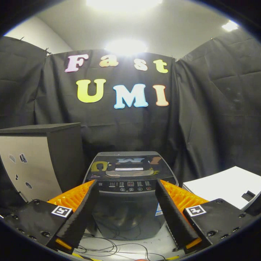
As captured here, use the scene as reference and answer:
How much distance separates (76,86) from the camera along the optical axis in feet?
3.630

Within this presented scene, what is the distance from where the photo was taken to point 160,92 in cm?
127.5

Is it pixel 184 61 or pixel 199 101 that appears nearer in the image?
pixel 199 101

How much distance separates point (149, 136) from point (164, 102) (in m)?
0.481

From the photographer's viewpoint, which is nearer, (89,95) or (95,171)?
(95,171)

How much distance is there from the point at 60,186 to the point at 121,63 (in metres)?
1.467

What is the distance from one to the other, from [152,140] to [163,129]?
179 millimetres

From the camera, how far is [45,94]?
977mm

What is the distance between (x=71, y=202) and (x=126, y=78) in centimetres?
135.2

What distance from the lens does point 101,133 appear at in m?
1.134

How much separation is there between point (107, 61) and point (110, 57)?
84mm

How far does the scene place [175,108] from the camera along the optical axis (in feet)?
4.138

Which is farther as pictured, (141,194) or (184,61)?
(184,61)

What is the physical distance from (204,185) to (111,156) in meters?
0.511

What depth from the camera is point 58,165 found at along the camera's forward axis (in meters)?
0.367

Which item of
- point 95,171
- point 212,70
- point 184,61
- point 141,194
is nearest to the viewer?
point 141,194

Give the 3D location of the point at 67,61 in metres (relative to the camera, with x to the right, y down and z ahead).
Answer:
(-0.768, -0.986, 1.062)

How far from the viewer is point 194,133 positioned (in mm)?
987

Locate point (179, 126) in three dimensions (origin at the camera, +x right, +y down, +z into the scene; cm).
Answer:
(49.0, -5.1, 111.7)

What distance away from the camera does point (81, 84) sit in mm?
1116

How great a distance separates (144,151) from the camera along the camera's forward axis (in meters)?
1.201

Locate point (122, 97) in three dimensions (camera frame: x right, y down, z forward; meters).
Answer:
(-0.084, -0.401, 1.190)

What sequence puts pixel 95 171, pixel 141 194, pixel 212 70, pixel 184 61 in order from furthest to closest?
1. pixel 184 61
2. pixel 212 70
3. pixel 95 171
4. pixel 141 194
